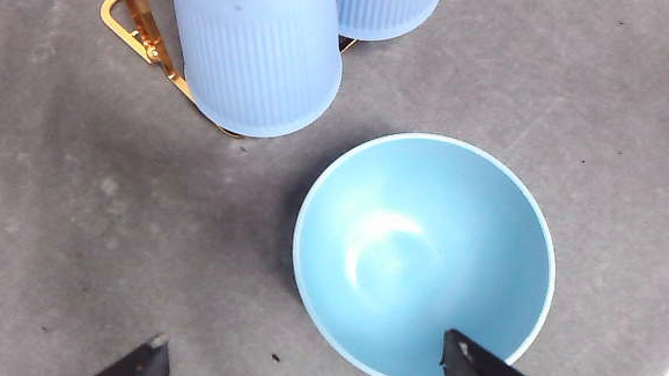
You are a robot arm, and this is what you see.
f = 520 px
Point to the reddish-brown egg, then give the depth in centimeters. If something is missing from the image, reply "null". null
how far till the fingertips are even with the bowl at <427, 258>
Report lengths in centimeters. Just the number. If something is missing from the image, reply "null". 16.9
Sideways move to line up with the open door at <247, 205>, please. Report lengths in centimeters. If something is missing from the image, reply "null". null
